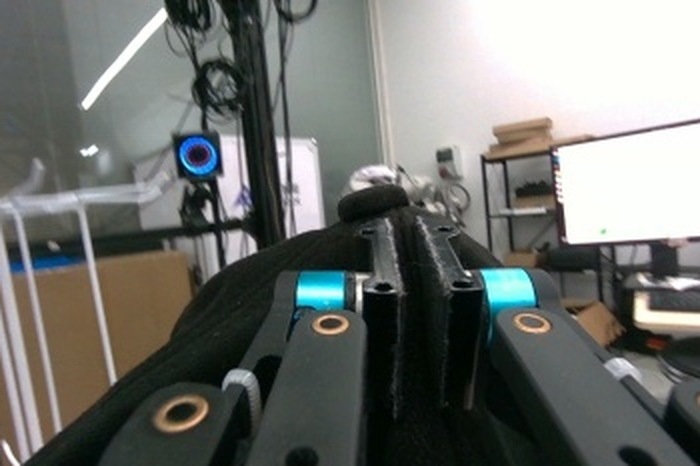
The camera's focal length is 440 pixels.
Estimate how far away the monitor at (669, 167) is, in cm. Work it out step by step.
True size ~ 35.6 cm
Edges: (662, 127), (682, 241)
Apparent size = sqrt((682 - 662)**2 + (241 - 127)**2) = 116 px
Distance from the camera = focal length * true size / apparent size = 440 * 35.6 / 116 = 135.0 cm
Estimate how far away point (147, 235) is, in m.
1.234
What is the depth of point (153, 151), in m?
2.662
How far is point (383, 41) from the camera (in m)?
3.824
